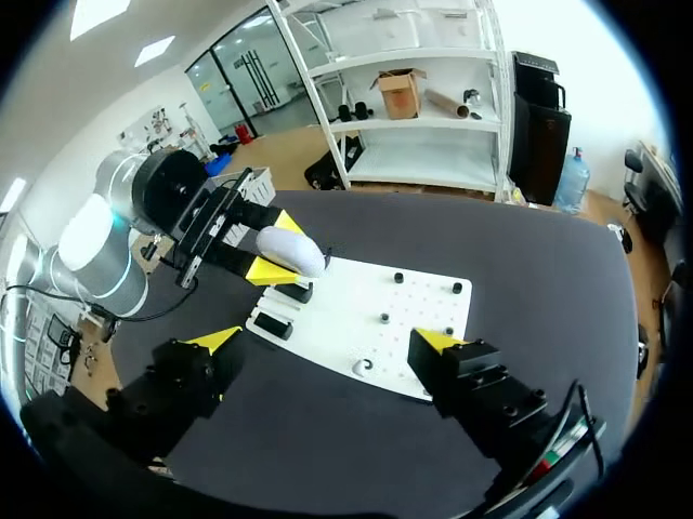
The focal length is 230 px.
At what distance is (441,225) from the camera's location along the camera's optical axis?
0.341m

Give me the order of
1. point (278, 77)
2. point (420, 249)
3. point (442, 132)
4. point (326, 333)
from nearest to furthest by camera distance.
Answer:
point (326, 333), point (420, 249), point (442, 132), point (278, 77)

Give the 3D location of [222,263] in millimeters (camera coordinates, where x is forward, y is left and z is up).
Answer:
(183, 96, -10)

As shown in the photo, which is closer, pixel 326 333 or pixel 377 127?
pixel 326 333

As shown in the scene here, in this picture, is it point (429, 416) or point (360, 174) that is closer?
point (429, 416)

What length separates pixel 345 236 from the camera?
39.2 centimetres

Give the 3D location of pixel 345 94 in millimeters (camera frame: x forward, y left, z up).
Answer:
(1469, -100, 1224)

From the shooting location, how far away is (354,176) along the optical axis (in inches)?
64.34

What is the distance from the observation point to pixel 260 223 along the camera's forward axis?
0.631ft

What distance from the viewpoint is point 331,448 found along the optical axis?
0.187 m

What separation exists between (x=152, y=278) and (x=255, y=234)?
39.1 cm

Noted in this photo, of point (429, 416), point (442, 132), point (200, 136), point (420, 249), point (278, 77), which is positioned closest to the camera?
point (429, 416)

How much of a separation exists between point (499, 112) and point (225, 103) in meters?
4.517

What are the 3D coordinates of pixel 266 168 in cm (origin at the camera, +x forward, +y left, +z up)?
(52.2, 16.3, 20.8)

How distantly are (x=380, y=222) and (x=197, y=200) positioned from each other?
11.46 inches

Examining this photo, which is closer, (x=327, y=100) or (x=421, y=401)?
(x=421, y=401)

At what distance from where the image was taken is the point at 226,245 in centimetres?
19.0

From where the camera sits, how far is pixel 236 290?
15.30 inches

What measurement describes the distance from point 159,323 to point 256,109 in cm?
424.0

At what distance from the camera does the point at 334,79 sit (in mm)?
2578

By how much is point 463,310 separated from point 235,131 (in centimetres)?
474.7

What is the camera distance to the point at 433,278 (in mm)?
284

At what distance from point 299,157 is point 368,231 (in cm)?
245.0
